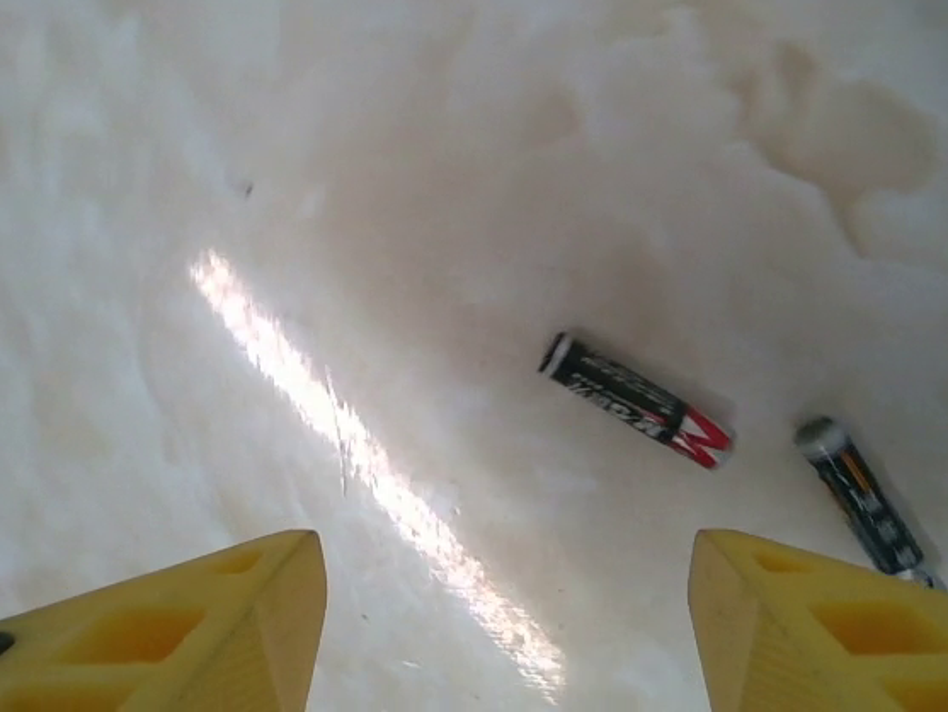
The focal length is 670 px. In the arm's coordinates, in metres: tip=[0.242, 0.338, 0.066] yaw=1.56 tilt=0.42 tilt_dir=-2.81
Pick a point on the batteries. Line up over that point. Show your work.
Batteries: at (635, 399)
Going straight down, the gripper lands at: (542, 456)
Gap right in the picture ≈ 0.020 m
Gap up in the picture ≈ 0.014 m
Picture right, in the arm's axes = (cos(yaw), sin(yaw)) = (cos(1.56), sin(1.56)) = (0.011, 1.000)
Picture up, in the arm's axes = (-sin(yaw), cos(yaw)) = (-1.000, 0.011)
Move = gap right · picture right + gap up · picture up = 0.020 · (0.011, 1.000) + 0.014 · (-1.000, 0.011) = (-0.014, 0.020) m
New position = tip + move = (0.242, 0.338) + (-0.014, 0.020) = (0.228, 0.358) m
Length of the move = √((-0.014)² + 0.020²) = 0.024 m
Lined up already (within 0.02 m)? 0.024 ≥ 0.02, so no
